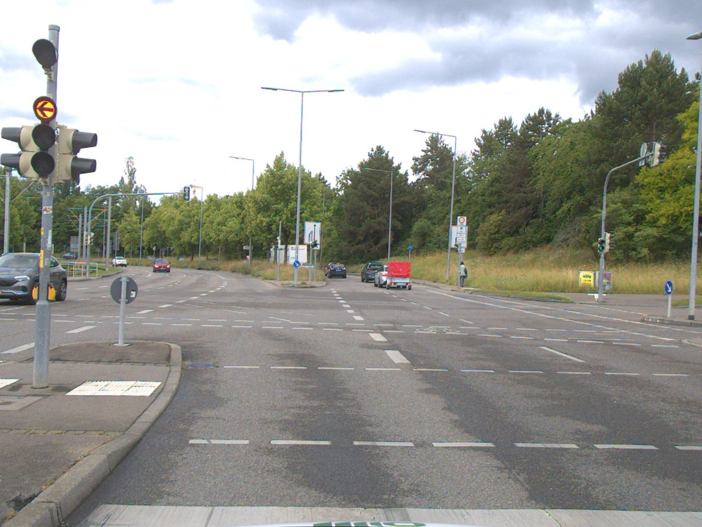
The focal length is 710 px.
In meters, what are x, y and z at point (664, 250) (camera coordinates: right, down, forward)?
(21.79, -0.85, 49.78)

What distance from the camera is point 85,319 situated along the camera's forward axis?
17424 mm

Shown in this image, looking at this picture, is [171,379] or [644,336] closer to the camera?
[171,379]

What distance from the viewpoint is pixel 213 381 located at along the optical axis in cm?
882

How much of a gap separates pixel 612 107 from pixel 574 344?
45104 mm

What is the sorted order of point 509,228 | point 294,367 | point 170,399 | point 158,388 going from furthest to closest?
point 509,228
point 294,367
point 158,388
point 170,399

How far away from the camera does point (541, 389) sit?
874 centimetres

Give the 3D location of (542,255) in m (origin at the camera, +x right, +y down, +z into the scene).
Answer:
(16.50, -0.62, 61.70)

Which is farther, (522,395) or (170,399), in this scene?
(522,395)

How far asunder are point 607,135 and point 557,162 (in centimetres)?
596

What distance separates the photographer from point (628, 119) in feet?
179

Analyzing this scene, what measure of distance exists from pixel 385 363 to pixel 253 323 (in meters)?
7.17

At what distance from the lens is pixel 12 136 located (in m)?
7.74

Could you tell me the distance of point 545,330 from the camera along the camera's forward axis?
55.5 feet

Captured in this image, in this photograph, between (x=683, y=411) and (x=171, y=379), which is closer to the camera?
(x=683, y=411)

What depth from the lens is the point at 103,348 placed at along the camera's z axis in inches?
420

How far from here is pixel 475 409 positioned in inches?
292

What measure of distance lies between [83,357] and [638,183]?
5010 cm

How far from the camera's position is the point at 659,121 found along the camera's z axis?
52.4m

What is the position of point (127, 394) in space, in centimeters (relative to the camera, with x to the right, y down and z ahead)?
(-243, 136, 763)

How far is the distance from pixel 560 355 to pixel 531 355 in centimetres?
50

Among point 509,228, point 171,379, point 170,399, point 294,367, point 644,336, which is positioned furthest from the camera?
point 509,228

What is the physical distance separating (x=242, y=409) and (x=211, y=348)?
4954 millimetres
